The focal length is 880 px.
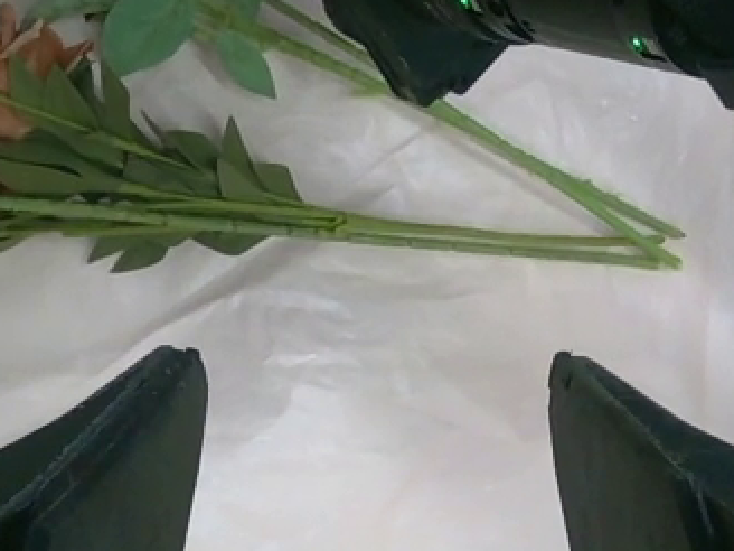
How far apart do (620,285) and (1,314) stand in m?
0.280

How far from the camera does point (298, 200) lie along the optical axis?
36.1cm

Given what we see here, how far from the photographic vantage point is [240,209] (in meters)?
0.349

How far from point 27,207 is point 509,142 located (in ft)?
0.703

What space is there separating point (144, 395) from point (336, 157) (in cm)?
27.4

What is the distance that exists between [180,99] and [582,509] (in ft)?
0.932

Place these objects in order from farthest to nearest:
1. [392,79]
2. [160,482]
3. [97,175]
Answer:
[97,175] > [392,79] > [160,482]

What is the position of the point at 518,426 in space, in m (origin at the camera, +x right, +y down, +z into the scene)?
(0.071, 0.071, 0.411)

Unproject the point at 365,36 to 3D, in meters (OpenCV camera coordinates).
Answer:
(0.000, -0.073, 0.270)

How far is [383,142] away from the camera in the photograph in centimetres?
39.1

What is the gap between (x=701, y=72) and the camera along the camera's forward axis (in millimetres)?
169

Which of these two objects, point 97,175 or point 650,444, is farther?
point 97,175

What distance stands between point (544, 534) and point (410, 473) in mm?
76

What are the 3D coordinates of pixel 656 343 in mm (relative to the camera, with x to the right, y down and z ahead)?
(145, 34, 436)

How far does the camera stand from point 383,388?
0.391m

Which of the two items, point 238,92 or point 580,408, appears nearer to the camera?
point 580,408

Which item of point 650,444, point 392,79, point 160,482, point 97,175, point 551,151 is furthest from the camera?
point 551,151

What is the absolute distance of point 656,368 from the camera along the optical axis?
17.16 inches

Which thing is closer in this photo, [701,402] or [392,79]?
[392,79]

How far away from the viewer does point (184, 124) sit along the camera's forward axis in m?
0.365

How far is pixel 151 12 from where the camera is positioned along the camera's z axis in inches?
12.98

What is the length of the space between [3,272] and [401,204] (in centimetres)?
16.7

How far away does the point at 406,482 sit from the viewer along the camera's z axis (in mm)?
394
